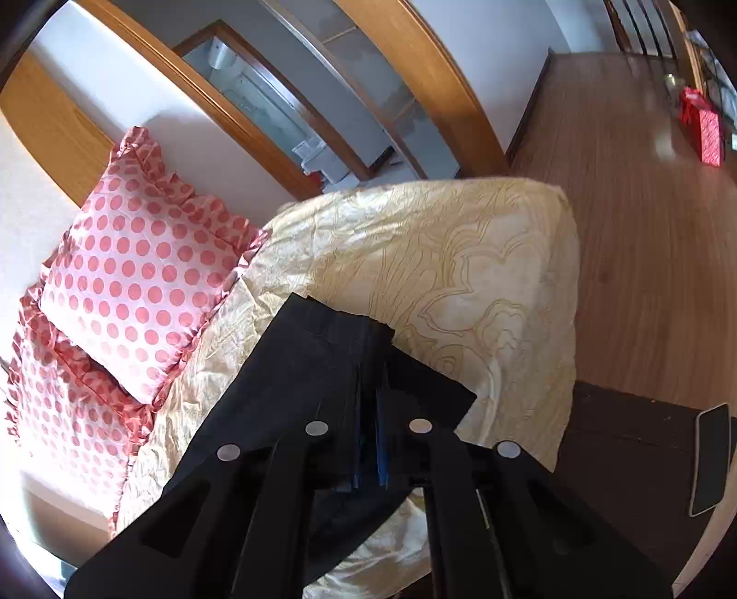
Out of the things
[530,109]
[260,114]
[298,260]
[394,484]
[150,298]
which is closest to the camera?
[394,484]

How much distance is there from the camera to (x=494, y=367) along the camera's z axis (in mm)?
124

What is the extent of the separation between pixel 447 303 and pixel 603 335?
850 millimetres

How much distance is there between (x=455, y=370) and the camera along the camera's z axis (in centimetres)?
13.4

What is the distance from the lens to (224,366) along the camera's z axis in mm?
296

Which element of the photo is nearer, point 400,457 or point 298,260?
point 400,457

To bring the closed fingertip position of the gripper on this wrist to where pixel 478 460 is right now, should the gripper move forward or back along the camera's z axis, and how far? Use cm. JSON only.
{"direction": "back", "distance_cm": 6.1}

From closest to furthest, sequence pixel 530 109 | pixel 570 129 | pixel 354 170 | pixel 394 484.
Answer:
pixel 394 484 < pixel 570 129 < pixel 530 109 < pixel 354 170

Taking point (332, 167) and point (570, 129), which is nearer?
point (570, 129)

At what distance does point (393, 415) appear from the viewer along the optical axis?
87mm

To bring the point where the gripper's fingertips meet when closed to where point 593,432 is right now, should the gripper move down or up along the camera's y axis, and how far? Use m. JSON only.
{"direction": "down", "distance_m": 0.125}

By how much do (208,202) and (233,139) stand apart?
8.24 inches

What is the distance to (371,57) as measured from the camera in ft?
3.201

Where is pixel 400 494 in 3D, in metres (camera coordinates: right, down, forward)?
(0.016, 0.094, 0.114)

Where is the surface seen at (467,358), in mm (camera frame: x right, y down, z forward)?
(50, 29, 133)

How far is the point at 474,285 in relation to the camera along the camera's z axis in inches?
6.05

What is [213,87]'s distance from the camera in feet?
1.515

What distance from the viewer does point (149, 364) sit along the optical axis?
1.297 ft

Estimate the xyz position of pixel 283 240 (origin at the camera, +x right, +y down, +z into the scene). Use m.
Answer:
(-0.122, -0.087, 0.392)

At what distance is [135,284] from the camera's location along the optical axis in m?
0.360

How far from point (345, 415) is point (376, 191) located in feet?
0.815

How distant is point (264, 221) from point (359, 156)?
2.067 metres

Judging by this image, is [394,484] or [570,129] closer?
[394,484]

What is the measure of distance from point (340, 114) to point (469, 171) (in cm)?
138.6

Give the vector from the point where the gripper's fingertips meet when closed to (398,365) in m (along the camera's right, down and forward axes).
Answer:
(0.014, -0.005, 0.008)

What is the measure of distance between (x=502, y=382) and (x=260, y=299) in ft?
0.950

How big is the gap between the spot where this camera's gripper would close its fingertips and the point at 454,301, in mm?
66
